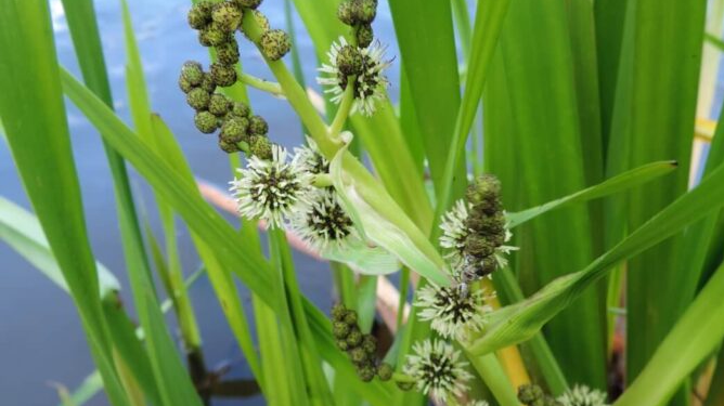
(1) distance from camera to the spiky white flower ball at <272, 188>?
Solution: 27.8 cm
(2) How wide is the spiky white flower ball at <272, 188>, so I know how far to open the claw?
Solution: 2.0 cm
(3) Kindly provide the distance between the spiky white flower ball at <272, 188> and the white flower head at <473, 243>.
Solution: 5.7 cm
(4) Ignore everything else; how wide is the white flower head at <473, 243>?
Solution: 2.0 cm
